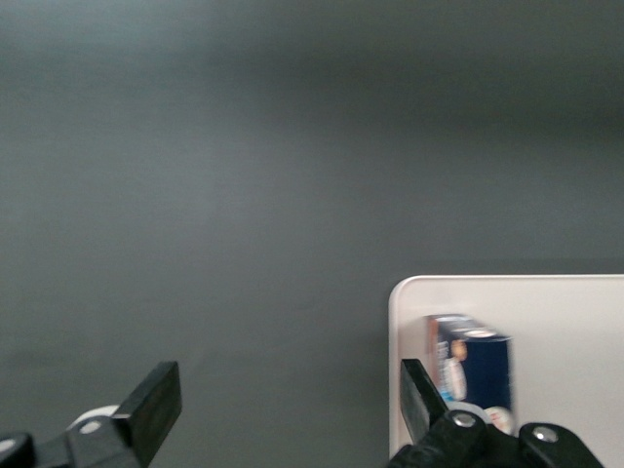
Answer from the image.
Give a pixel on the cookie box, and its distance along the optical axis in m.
(474,367), 0.34 metres

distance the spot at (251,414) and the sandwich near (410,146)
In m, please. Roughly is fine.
There isn't a sandwich in this view.

